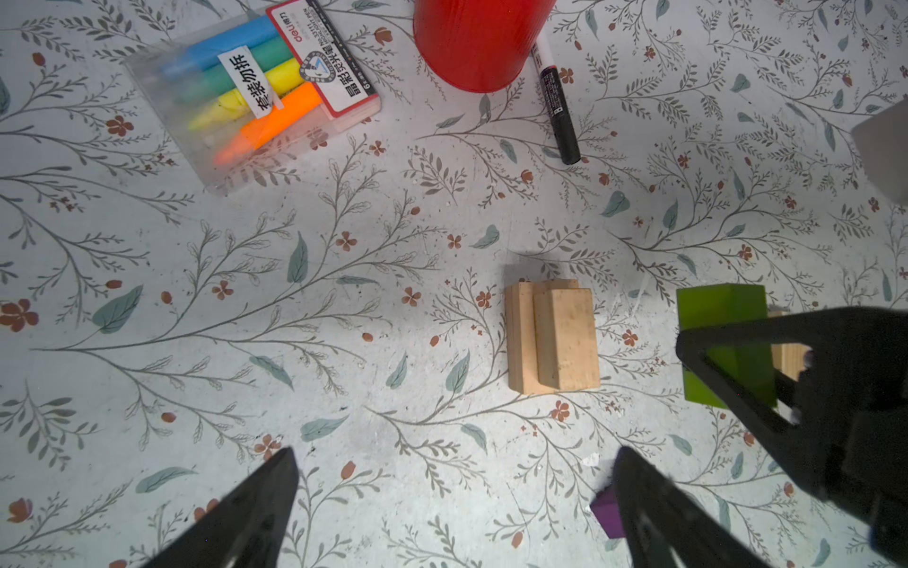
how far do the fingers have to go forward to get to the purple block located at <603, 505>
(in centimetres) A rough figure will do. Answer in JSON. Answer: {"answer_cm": 9}
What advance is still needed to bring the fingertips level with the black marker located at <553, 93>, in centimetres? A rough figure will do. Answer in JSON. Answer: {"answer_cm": 26}
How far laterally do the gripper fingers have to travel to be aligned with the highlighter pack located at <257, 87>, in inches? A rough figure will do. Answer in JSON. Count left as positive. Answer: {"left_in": 5}
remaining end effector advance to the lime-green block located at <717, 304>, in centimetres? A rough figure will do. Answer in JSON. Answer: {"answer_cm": 8}
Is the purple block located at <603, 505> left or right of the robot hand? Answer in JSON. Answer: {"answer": "right"}
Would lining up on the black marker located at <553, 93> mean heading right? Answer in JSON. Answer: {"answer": true}
